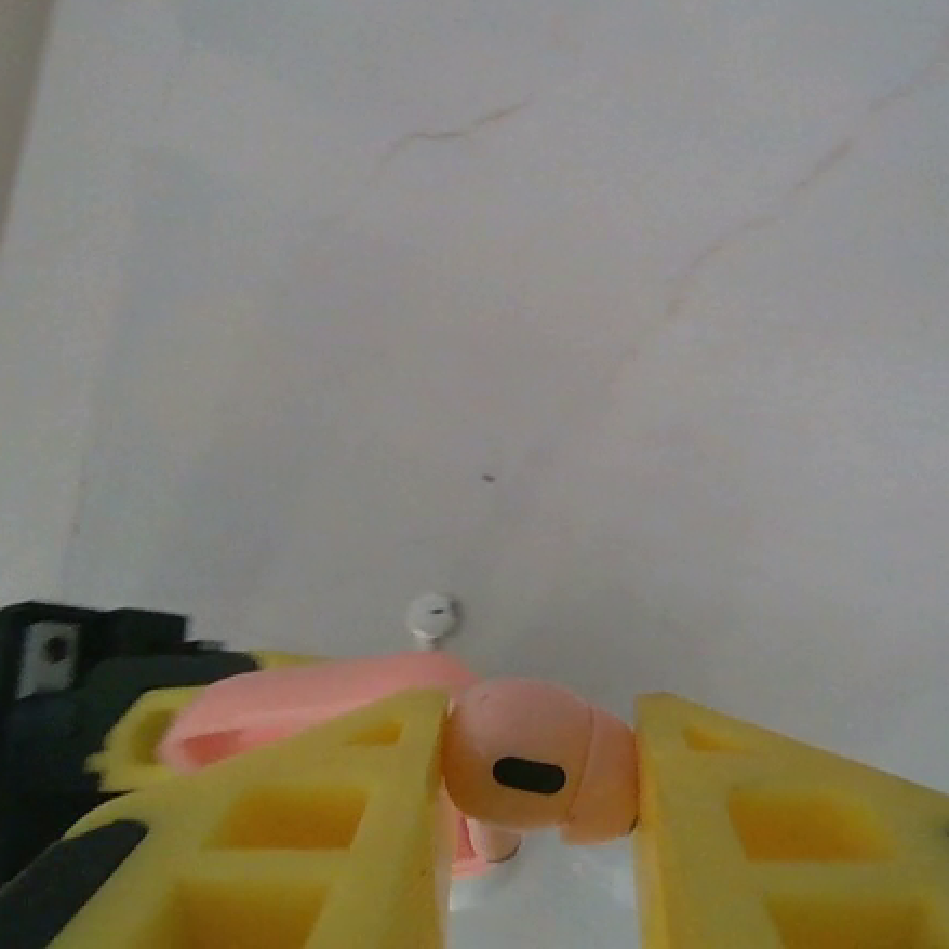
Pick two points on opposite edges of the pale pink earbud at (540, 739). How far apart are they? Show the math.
Real size: about 1.4 cm
Edges: (540, 682), (540, 826)
Size in the image = 826 - 682 = 144 px
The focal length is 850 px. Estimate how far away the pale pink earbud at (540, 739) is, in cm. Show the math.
Distance = focal length * real size / size in the image = 850 * 1.4 / 144 = 8.3 cm
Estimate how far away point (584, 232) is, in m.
0.292
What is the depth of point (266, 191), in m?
0.410
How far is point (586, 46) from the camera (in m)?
0.303
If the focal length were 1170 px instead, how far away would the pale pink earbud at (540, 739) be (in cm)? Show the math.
Distance = focal length * real size / size in the image = 1170 * 1.4 / 144 = 11.4 cm
